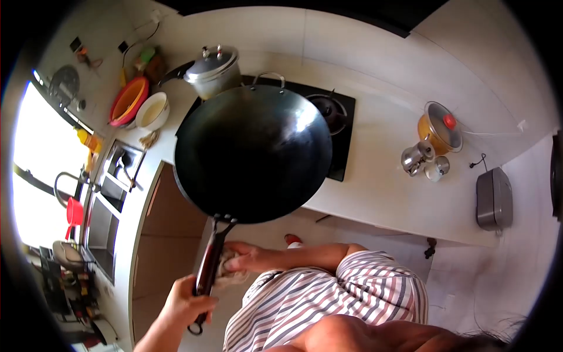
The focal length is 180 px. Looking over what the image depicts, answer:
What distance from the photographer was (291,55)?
70.5cm

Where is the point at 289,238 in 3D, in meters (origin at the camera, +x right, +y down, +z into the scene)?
(-0.008, 0.475, 1.325)

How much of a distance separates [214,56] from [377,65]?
70.8 cm

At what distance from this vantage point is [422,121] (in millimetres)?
614

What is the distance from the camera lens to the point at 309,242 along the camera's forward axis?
4.506 feet

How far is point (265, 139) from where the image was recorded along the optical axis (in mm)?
484

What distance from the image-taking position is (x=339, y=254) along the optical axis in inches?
14.12

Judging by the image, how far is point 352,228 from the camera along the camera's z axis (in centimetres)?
130.7

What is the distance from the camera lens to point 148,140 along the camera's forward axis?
0.65 meters

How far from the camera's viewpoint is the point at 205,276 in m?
0.24

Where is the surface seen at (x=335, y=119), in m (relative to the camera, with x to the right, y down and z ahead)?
(0.174, -0.220, 0.658)

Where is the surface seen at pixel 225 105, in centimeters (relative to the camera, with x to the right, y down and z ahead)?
(-17.3, -18.9, 43.1)

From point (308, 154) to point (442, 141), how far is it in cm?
59.1

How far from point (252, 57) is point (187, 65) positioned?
36.6cm

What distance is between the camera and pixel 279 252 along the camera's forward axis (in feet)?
1.09

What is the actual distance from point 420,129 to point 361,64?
404 mm
